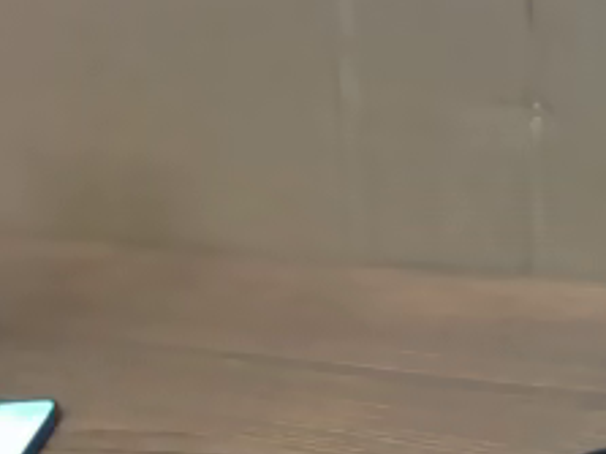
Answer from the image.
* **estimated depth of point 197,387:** 54 cm
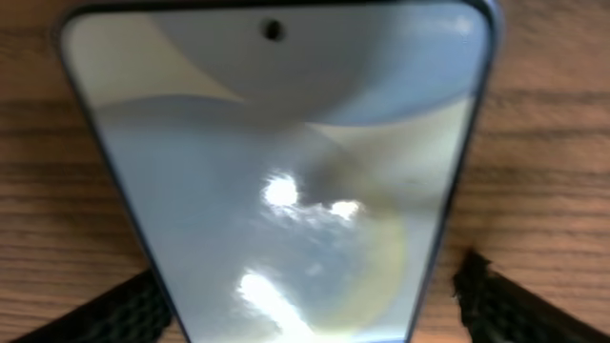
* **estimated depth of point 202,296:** 9 cm
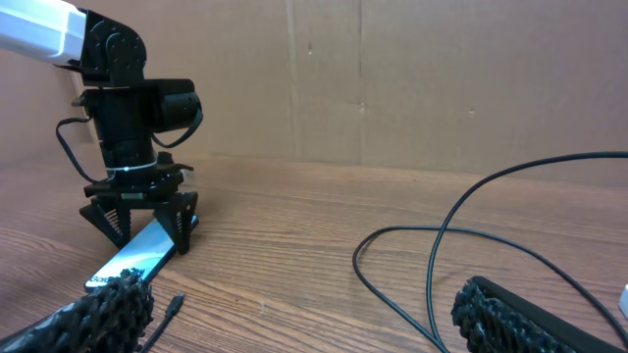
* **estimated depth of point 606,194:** 47 cm
